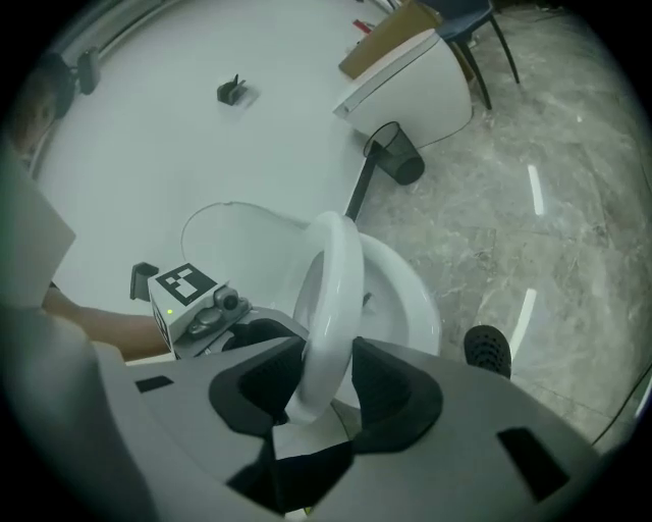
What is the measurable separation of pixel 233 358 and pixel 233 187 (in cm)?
84.5

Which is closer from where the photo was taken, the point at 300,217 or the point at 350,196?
the point at 300,217

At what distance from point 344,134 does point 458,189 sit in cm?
81.2

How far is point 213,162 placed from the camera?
1.915ft

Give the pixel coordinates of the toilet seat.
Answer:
(333,286)

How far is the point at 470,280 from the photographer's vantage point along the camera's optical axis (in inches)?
15.16

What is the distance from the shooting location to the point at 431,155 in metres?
0.627

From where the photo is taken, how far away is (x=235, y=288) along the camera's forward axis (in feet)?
1.606

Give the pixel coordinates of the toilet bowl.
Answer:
[413,307]

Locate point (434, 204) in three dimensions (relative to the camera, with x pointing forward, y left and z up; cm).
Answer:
(56.7, -46.6, 24.6)

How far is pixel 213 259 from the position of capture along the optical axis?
459mm

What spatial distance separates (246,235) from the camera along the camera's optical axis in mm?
481

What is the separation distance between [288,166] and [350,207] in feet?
1.532

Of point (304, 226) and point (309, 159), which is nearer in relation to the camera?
point (304, 226)

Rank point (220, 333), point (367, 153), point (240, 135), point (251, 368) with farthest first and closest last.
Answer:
point (367, 153), point (240, 135), point (220, 333), point (251, 368)

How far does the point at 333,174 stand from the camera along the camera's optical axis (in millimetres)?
896

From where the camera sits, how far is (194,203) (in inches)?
22.98

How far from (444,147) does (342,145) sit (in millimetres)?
621

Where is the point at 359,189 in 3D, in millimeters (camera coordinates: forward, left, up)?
(997, -221, 498)
